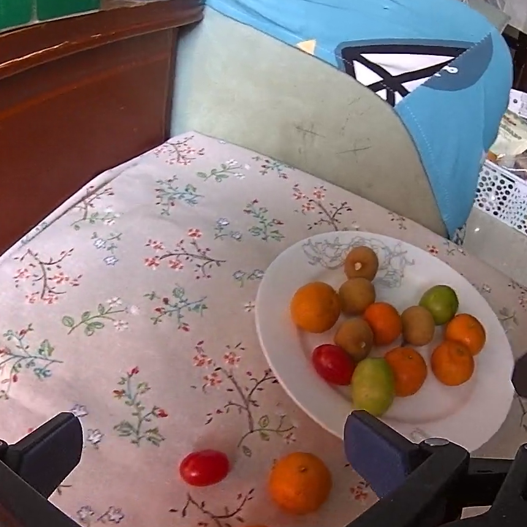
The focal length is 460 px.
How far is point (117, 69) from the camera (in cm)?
34.7
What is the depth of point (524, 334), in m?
0.337
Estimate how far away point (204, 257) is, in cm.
35.3
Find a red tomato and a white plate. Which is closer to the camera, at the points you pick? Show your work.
Red tomato: at (201, 469), depth ≈ 22.8 cm
White plate: at (467, 413), depth ≈ 26.9 cm
Depths: 22.8 < 26.9
Closer: red tomato
